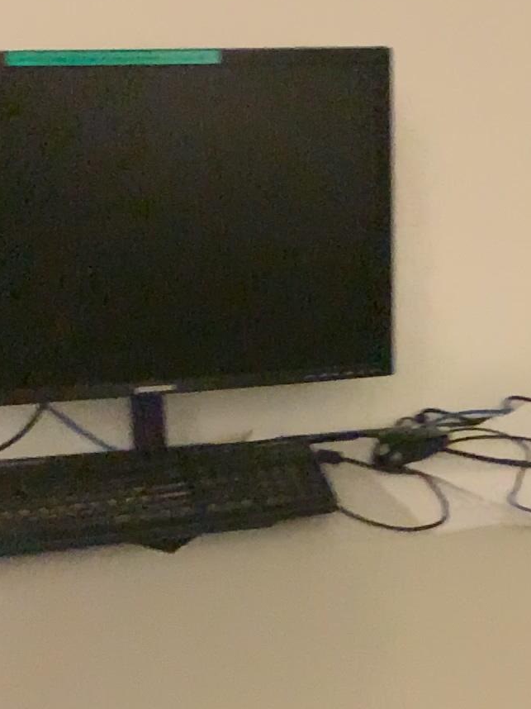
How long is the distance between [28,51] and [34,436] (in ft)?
1.74

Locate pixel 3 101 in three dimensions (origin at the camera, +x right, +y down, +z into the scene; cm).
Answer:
(-26, -25, 137)

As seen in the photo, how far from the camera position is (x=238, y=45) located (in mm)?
1622

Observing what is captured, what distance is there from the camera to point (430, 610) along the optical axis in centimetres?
132

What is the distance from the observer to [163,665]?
1237mm

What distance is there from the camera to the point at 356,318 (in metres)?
1.51

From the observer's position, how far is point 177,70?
1.42 m

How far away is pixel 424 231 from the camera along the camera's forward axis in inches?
70.1

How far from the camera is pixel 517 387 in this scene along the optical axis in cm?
188

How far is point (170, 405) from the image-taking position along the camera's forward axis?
1.79m

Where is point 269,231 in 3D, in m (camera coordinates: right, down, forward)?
(0.01, -0.13, 1.47)

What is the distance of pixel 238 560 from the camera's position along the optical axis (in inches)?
56.5

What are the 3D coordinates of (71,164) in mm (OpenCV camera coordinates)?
(-198, -194, 1410)
